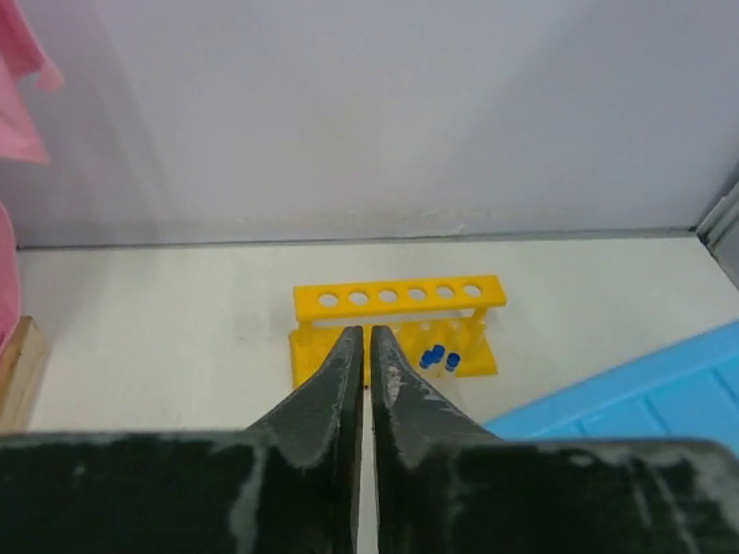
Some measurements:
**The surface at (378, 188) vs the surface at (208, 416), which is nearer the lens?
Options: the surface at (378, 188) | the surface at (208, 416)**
the surface at (208, 416)

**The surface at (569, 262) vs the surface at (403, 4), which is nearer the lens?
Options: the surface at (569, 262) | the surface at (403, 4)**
the surface at (403, 4)

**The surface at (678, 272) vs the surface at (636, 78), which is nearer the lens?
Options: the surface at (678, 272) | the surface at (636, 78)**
the surface at (636, 78)

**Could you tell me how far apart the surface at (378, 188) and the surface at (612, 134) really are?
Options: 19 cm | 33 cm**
33 cm

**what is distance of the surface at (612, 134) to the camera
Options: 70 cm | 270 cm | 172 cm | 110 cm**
70 cm

